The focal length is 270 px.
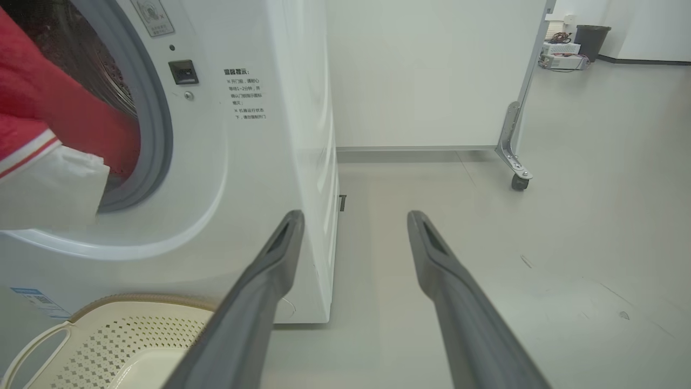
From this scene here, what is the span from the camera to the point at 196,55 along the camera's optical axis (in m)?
0.216

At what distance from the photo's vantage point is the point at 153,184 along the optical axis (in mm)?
297

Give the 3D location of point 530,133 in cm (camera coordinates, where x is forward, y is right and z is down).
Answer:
(108.2, 77.2, -24.2)

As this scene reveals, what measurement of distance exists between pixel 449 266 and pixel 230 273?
0.359m

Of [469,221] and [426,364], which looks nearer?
[426,364]

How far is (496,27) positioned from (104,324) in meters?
1.009

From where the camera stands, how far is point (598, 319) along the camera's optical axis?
0.465 metres

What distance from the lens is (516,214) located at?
70.3cm

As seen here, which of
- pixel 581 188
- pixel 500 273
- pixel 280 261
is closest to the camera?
pixel 280 261

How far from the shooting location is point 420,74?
2.421 ft

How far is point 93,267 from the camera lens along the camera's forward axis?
1.202 ft

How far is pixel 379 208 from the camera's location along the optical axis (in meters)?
0.741

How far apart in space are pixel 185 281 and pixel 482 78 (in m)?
0.840

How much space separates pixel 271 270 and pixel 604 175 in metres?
1.143

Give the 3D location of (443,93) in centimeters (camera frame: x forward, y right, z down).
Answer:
(77.0, 28.9, -28.6)

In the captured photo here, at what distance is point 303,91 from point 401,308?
0.421 metres

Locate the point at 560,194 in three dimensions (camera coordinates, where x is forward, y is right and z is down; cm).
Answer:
(75.7, 62.8, 0.7)

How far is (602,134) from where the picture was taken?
1053 mm

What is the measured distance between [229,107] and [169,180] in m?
0.133

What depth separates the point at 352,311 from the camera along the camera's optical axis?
500mm

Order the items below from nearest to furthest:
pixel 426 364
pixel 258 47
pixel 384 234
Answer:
pixel 258 47
pixel 426 364
pixel 384 234

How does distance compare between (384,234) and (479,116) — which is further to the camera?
(479,116)

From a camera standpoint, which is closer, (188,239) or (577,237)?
(188,239)
